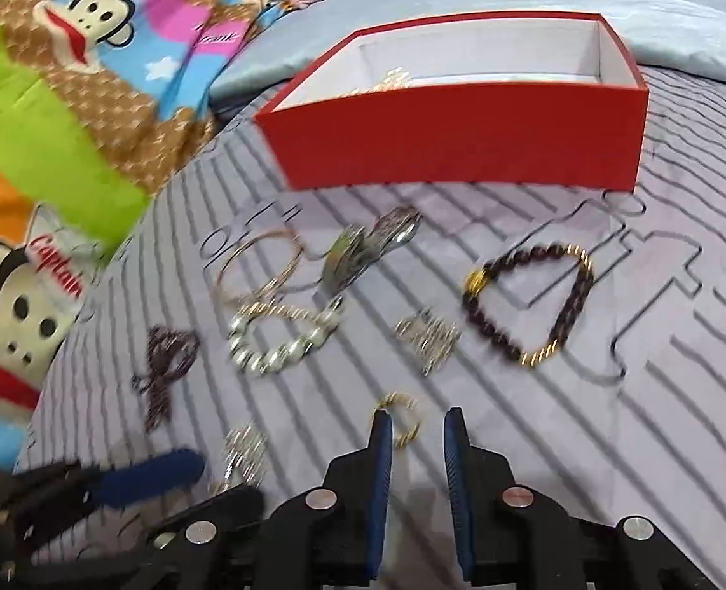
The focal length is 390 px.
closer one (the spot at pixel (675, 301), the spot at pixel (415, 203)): the spot at pixel (675, 301)
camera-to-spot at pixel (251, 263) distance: 24cm
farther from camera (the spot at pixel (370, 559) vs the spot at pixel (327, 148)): the spot at pixel (327, 148)
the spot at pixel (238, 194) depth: 30cm
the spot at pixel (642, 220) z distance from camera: 16cm
